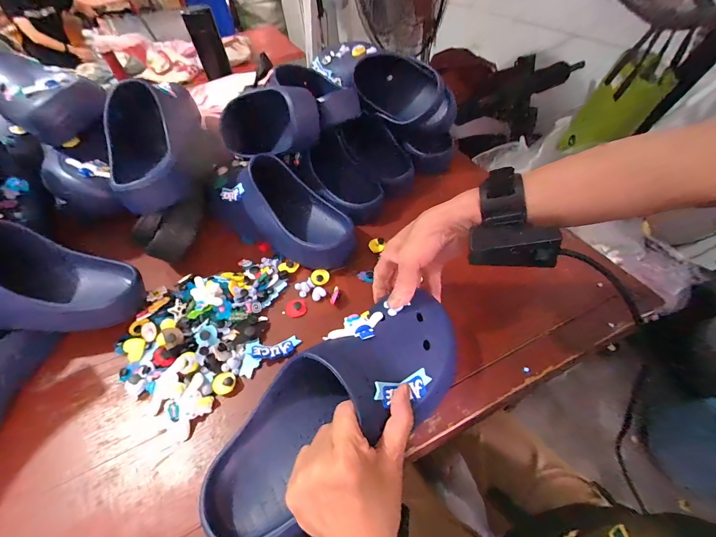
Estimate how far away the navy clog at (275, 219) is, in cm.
46.1
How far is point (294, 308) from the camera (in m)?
0.40
